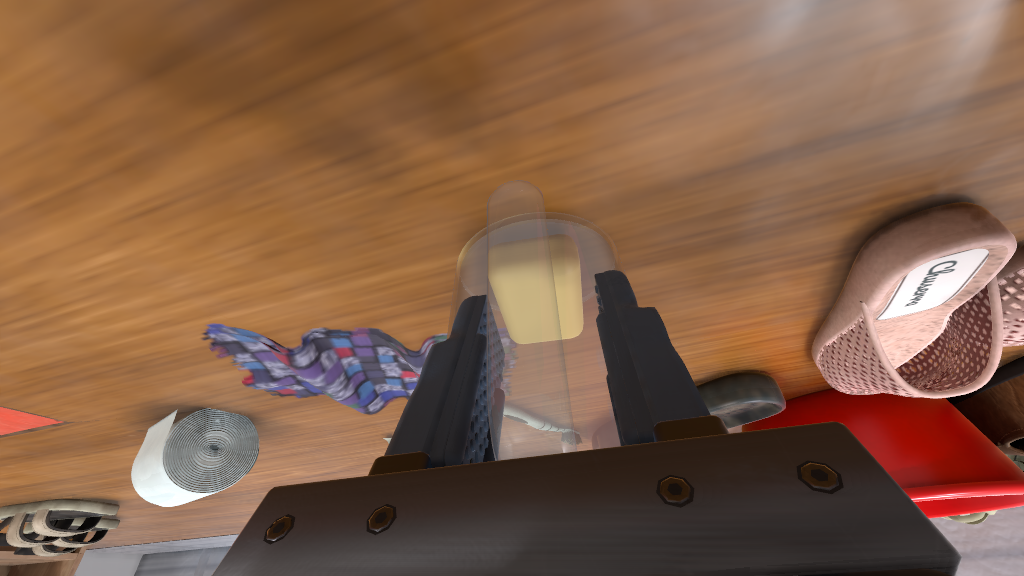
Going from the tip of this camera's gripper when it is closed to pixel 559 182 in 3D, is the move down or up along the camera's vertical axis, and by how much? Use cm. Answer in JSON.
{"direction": "up", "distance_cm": 6.3}

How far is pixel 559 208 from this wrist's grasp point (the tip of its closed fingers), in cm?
8.3

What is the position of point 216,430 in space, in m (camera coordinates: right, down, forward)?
(-0.305, 0.147, 0.417)

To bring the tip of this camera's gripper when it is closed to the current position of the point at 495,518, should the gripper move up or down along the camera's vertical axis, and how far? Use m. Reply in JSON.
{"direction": "down", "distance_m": 0.022}

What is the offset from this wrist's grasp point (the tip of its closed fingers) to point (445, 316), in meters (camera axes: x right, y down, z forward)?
(-0.062, 0.010, 0.144)

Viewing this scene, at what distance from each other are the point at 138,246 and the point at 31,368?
0.772 feet

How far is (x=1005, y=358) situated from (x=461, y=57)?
1.969ft

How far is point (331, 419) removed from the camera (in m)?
0.466

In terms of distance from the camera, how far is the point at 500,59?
0.152 metres

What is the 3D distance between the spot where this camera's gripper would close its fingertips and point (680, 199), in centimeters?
11.3

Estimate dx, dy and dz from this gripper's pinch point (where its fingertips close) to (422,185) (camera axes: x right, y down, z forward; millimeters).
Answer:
(-57, -61, 46)

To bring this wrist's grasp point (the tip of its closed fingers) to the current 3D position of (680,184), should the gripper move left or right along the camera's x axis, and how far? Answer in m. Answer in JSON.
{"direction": "right", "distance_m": 0.072}

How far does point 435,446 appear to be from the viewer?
0.087 meters

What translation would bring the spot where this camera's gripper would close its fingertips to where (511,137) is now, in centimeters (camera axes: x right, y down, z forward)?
(-1.3, -7.7, 2.7)

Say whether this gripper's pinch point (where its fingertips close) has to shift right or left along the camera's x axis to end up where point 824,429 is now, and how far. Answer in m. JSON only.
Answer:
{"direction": "right", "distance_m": 0.031}

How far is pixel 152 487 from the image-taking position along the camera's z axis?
39.4cm

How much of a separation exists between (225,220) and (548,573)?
235 millimetres

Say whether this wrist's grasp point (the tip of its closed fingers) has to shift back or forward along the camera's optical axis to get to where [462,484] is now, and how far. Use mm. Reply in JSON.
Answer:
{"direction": "back", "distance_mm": 89}

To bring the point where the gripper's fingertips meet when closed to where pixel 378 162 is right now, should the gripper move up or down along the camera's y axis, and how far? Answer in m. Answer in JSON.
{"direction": "up", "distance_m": 0.069}

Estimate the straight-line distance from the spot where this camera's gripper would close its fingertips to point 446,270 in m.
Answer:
0.116
